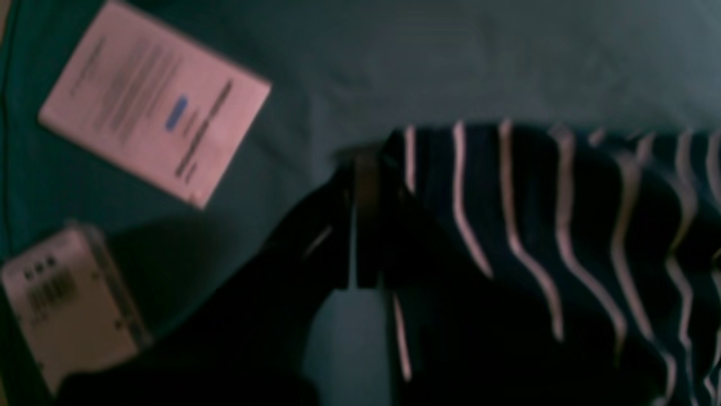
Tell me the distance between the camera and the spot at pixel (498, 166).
16.2 centimetres

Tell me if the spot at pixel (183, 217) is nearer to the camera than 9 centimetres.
no

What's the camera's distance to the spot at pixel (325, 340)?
15.1 centimetres

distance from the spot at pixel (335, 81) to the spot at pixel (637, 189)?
16.7 centimetres

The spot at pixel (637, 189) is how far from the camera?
15.7 centimetres

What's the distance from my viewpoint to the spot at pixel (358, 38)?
16.2 centimetres

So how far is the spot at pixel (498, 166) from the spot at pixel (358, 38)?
10.1 centimetres

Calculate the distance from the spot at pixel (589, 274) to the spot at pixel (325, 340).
14.2 centimetres

